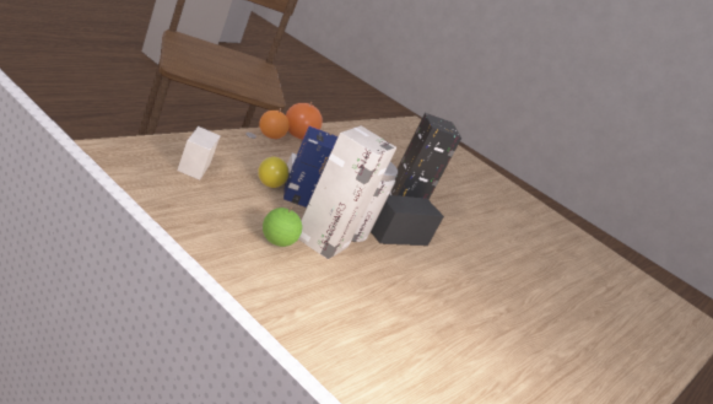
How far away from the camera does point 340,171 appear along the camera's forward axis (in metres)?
1.18

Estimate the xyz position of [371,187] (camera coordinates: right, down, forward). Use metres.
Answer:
(0.023, -0.024, 1.211)

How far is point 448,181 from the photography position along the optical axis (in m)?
1.76

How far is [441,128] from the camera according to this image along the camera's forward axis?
1394 millimetres

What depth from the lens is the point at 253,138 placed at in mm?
1519

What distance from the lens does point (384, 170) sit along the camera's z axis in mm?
1223

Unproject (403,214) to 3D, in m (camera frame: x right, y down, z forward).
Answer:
(0.083, 0.022, 1.336)

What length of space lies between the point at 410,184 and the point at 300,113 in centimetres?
30.3

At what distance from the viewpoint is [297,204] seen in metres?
1.35

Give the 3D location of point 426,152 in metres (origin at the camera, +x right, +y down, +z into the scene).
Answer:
(0.129, -0.091, 1.401)

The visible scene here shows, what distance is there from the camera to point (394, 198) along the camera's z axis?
1.37m

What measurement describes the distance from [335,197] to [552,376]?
45.3 centimetres

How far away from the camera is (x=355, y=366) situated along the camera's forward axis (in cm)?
102.0

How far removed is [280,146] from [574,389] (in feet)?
2.42

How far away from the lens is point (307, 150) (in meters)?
1.30

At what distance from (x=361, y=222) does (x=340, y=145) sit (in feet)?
0.58

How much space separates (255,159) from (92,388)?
2.031 ft

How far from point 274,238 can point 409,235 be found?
0.999 ft
